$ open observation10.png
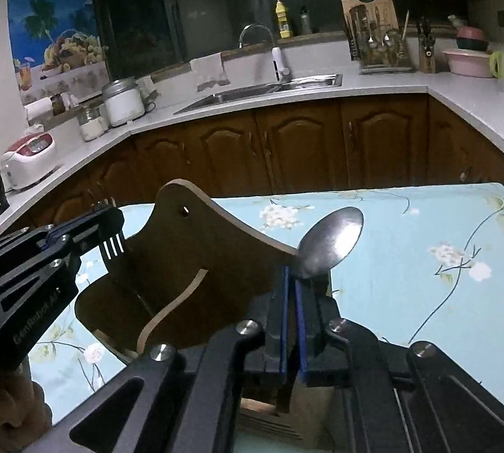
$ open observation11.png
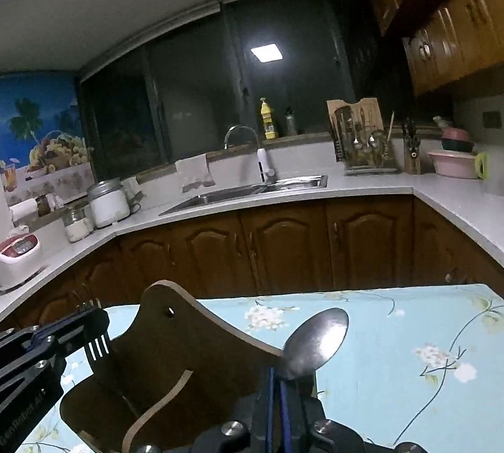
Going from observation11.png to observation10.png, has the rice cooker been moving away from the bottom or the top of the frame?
the bottom
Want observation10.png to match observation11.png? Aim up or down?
up
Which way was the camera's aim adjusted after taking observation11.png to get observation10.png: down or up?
down
